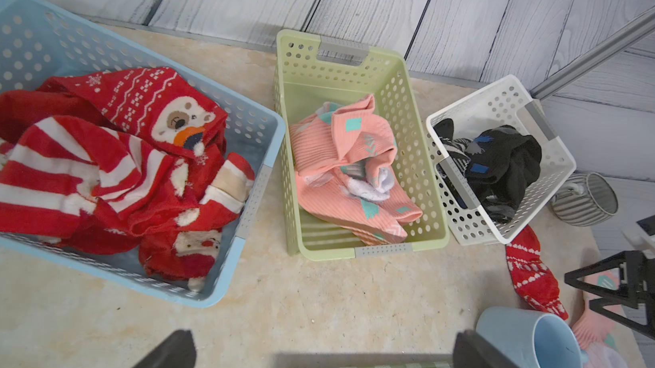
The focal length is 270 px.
If the green basket @ (310, 81) stays put, does the blue basket @ (38, 41) need a nudge closer to the camera or farther from the camera to meet it?

farther

quick one: does the blue basket @ (38, 41) move right or left to get to the green basket @ (310, 81)?

right

Which vertical image direction should the gripper follow to keep its distance from the blue basket @ (38, 41)?

down

